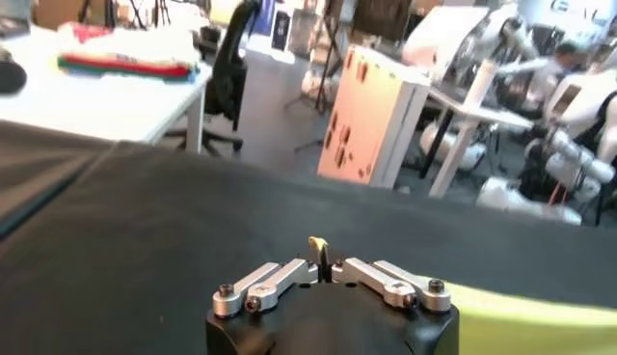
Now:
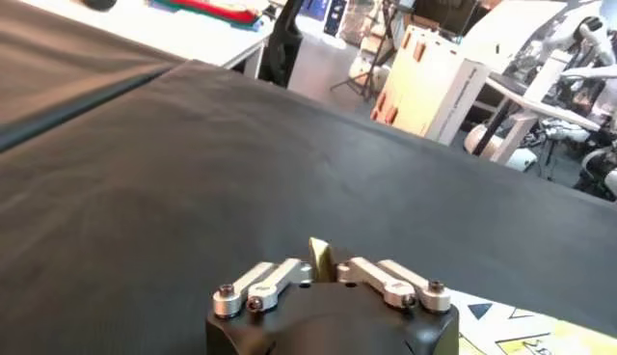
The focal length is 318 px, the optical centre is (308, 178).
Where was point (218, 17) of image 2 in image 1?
[148, 75]
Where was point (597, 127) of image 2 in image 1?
[531, 126]
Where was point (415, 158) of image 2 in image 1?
[362, 216]
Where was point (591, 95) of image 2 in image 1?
[524, 84]
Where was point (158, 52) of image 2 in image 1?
[80, 139]
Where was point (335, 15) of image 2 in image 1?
[280, 31]
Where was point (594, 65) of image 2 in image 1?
[520, 59]
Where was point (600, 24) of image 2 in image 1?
[519, 24]
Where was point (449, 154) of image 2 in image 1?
[395, 202]
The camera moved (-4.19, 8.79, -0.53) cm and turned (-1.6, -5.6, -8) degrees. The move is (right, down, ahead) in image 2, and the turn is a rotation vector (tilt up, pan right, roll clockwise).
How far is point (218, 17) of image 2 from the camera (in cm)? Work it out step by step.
Match in image 1: (148, 75)
Lens distortion: small
Without the rotation = (148, 75) rotated by (1.6, 5.6, 8) degrees = (199, 51)
Disparity in y = 51 - 17 = 34 px
Pixels from centre = 51 - 178 = -127 px
Depth = (focal length * move down - pixels from centre * move ahead) / disparity = (318 * 8.79 - (-127) * (-0.53)) / 34 = (2795.22 - 67.31) / 34 = 2727.91 / 34 = 80.2 cm
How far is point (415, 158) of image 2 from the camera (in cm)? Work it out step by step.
Match in image 1: (362, 216)
Lens distortion: small
Without the rotation = (362, 216) rotated by (1.6, 5.6, 8) degrees = (389, 217)
Disparity in y = 217 - 158 = 59 px
Pixels from centre = 217 - 178 = 39 px
Depth = (focal length * move down - pixels from centre * move ahead) / disparity = (318 * 8.79 - 39 * (-0.53)) / 59 = (2795.22 - (-20.67)) / 59 = 2815.89 / 59 = 47.7 cm
